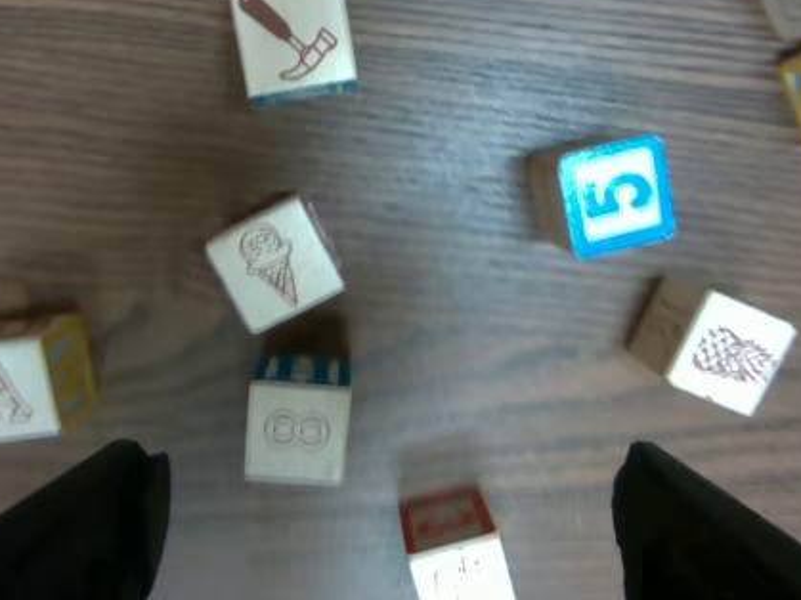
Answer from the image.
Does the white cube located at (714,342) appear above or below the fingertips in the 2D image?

above

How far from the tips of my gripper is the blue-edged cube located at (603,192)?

11.6cm

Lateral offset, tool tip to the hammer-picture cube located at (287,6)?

2.1cm left

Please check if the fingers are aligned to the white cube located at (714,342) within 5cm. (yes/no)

no

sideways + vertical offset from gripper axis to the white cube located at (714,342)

10.3cm right, 3.1cm down

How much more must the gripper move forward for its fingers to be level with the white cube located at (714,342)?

8.3cm

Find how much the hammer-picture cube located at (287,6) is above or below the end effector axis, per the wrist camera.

6.0cm up

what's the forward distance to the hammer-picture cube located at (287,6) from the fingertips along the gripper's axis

10.6cm

